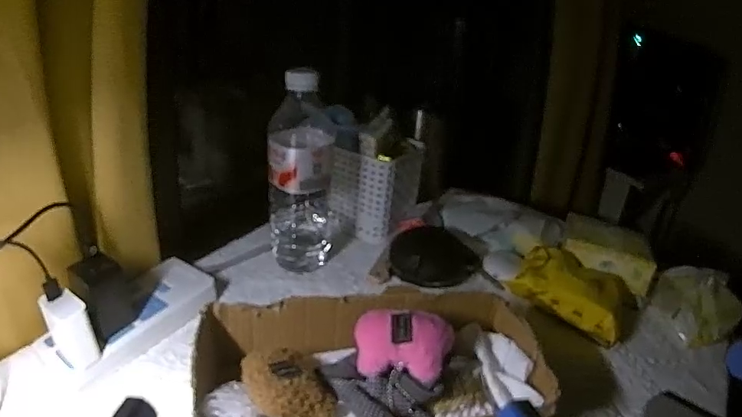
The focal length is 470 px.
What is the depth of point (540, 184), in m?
0.889
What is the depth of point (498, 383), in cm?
35.1
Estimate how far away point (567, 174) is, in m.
0.889
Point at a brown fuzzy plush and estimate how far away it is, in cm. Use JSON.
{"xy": [286, 388], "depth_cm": 31.1}
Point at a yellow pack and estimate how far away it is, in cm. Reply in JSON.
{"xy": [587, 298], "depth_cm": 44.0}
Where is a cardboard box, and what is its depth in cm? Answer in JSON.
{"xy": [302, 322], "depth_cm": 39.2}
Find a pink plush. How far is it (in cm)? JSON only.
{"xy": [413, 340], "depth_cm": 34.1}
